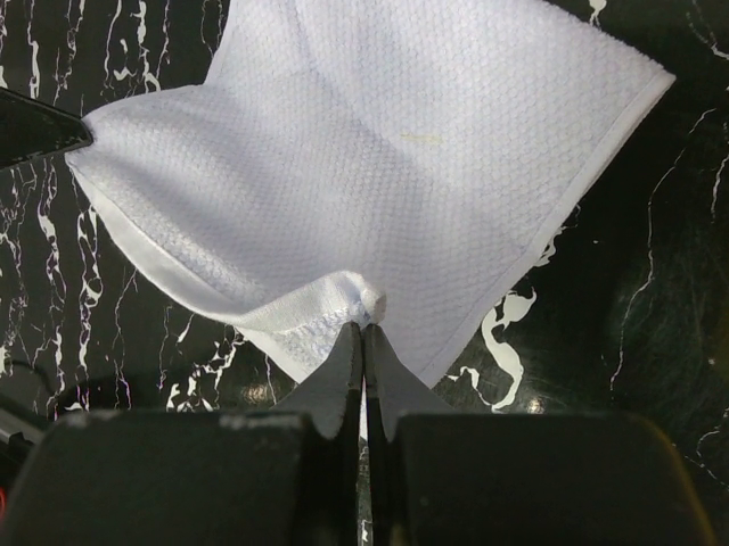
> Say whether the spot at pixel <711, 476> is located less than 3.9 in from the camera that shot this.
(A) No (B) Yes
A
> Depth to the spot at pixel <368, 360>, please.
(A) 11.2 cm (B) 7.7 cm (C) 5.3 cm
A
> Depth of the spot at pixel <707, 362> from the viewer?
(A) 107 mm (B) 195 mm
B
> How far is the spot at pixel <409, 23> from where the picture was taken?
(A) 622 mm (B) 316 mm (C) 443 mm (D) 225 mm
D
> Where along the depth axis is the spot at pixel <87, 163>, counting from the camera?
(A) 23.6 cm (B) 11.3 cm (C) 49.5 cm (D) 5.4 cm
A
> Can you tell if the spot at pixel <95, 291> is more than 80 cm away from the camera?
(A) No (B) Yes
A
